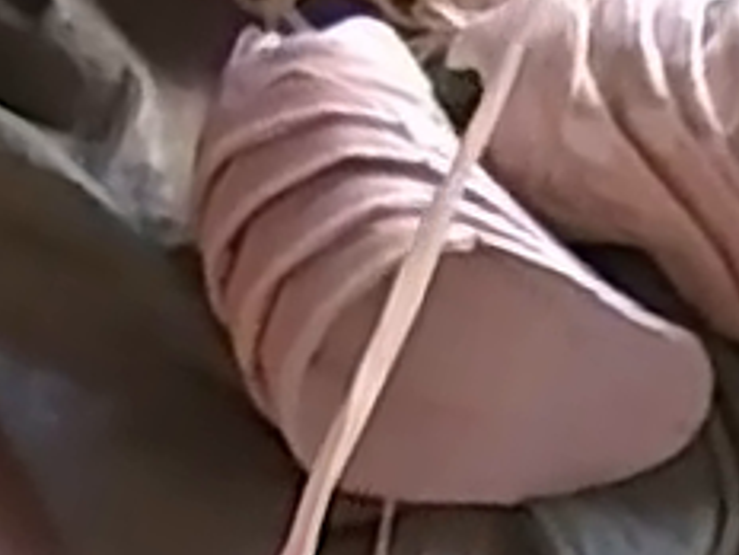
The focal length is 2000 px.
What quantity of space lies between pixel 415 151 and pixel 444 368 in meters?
0.106

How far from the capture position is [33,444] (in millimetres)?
1006

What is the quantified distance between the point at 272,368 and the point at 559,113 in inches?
7.59

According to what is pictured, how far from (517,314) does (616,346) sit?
51 mm

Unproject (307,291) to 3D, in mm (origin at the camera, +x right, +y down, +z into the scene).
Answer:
(-29, 7, 946)

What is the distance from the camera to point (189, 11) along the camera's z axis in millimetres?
1166

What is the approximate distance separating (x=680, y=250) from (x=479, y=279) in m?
0.126

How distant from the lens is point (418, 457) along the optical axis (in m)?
0.984

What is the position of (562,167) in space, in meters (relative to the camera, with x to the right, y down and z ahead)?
(0.098, -0.056, 1.020)

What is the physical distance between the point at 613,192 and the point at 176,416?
0.248m

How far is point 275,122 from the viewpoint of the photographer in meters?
0.974

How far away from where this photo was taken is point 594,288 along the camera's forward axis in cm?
95.5

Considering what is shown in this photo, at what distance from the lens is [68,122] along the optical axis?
3.618 ft

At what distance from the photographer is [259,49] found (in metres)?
1.001

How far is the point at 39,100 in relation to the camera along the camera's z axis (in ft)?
3.626

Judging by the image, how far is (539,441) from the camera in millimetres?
980

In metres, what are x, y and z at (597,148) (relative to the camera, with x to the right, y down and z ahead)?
(0.115, -0.065, 1.007)
